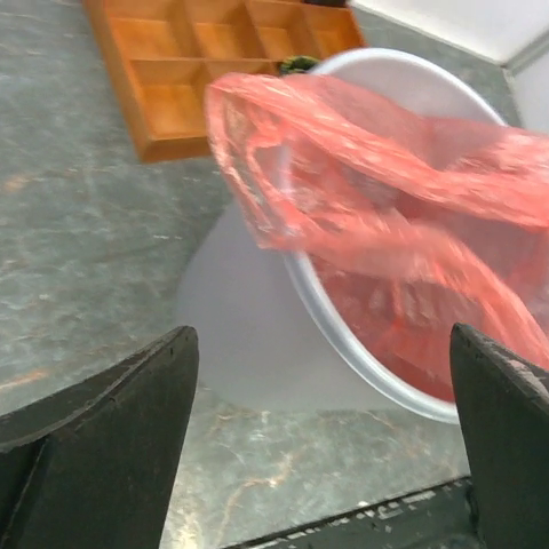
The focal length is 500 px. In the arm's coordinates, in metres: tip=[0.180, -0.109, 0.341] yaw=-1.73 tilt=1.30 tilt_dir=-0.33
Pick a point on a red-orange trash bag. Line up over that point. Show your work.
Red-orange trash bag: pixel (419, 265)
Spot straight below the gripper: (113, 421)
Offset right in the image ≈ 0.079 m
Offset up in the image ≈ 0.054 m
Image right, in the arm's axes = (cos(yaw), sin(yaw)) = (cos(-1.73), sin(-1.73)) = (-0.159, -0.987)
Image up, in the arm's axes = (-sin(yaw), cos(yaw)) = (0.987, -0.159)
Move = offset right × image right + offset up × image up = 0.079 × (-0.159, -0.987) + 0.054 × (0.987, -0.159) = (0.041, -0.087) m
Target = tip + move = (0.180, -0.109) + (0.041, -0.087) = (0.221, -0.196) m
Distance to move = √(0.041² + (-0.087)²) = 0.096 m
Lined up before the move (within 0.02 m)? 0.096 ≥ 0.02, so no
